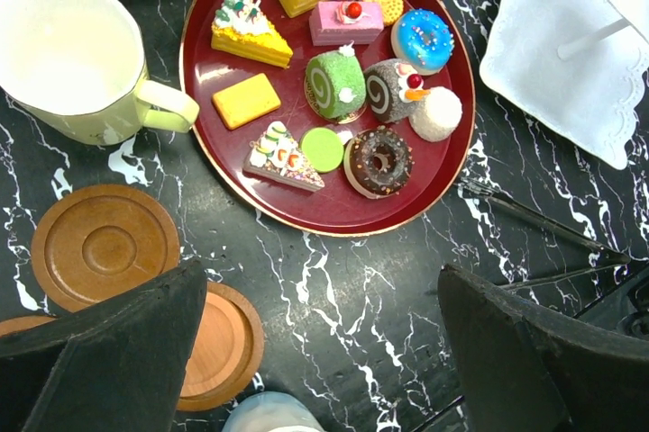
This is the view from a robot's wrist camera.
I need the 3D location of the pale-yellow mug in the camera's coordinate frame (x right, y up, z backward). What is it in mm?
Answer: (-155, 98, -228)
